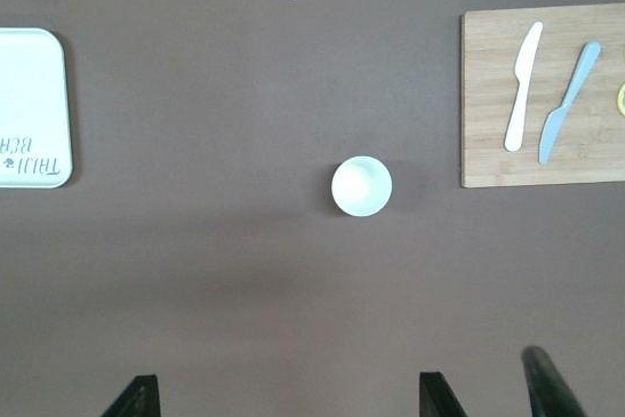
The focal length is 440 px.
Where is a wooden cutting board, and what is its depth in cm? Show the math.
Position in the image: (601, 145)
Edge pixels: (567, 7), (575, 182)
Span in the image = √((575 − 567)² + (182 − 7)²) = 175 px
Physical span ≈ 23.7 cm
Depth = focal length × physical span / span in the image = 440 × 23.7 / 175 = 59.6 cm
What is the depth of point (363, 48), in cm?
61.3
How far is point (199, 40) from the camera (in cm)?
61.3
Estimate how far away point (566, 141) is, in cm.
61.6
